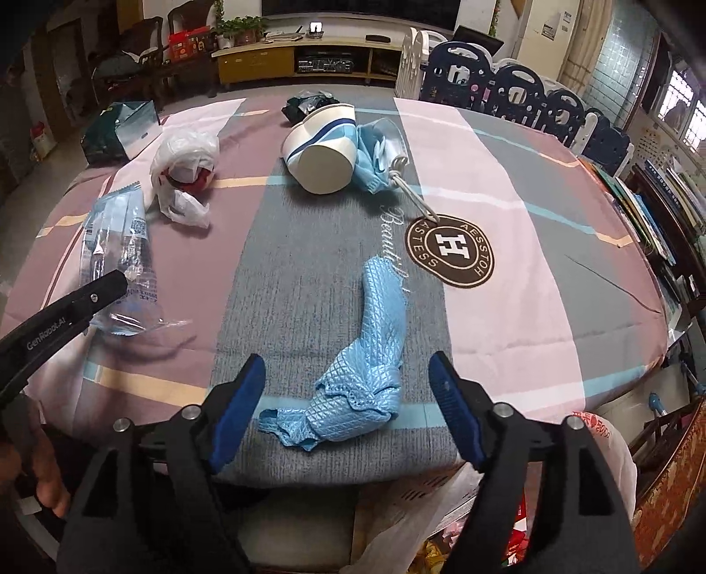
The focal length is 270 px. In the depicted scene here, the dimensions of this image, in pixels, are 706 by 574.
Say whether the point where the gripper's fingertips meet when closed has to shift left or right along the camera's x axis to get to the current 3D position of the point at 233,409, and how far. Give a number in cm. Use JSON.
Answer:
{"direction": "left", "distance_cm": 3.9}

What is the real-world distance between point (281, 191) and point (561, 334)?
0.28 meters

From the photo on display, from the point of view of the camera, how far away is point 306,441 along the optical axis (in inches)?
5.07

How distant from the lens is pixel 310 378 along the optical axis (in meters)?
0.15

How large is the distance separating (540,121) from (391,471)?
6.040ft

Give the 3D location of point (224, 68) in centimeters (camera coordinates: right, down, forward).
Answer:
(-97.8, -170.5, 144.3)

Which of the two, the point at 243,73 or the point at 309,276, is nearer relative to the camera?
the point at 309,276

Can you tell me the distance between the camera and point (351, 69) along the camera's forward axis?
1.62m

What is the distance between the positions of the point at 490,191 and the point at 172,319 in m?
0.33

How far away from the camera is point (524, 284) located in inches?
7.96

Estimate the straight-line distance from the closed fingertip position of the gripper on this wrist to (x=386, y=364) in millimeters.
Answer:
24

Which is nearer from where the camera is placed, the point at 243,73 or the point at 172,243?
the point at 172,243

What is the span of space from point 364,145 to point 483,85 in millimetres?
1398

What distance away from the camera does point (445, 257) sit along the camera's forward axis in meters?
0.21

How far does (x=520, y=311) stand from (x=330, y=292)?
152 millimetres

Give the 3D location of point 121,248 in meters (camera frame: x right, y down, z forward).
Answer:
(-0.180, -0.030, 0.157)

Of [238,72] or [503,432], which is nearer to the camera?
[503,432]

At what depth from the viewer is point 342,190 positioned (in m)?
0.24

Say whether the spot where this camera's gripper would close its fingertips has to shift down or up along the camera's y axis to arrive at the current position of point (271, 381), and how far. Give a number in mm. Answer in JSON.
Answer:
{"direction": "down", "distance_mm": 20}

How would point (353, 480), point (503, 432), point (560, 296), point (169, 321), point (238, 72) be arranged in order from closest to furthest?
point (503, 432), point (353, 480), point (169, 321), point (560, 296), point (238, 72)

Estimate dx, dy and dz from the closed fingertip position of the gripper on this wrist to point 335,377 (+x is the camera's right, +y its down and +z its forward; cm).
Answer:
(-0.9, 1.1, 0.6)

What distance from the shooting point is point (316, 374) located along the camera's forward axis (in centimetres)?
15.4

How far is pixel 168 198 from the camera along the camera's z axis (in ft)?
0.65

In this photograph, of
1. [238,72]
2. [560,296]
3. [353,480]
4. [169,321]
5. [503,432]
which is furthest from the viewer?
[238,72]

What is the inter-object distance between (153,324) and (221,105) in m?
0.42

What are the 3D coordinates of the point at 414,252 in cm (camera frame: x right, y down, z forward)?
(5.1, -2.7, 21.0)

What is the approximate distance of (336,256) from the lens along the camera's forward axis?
0.664ft
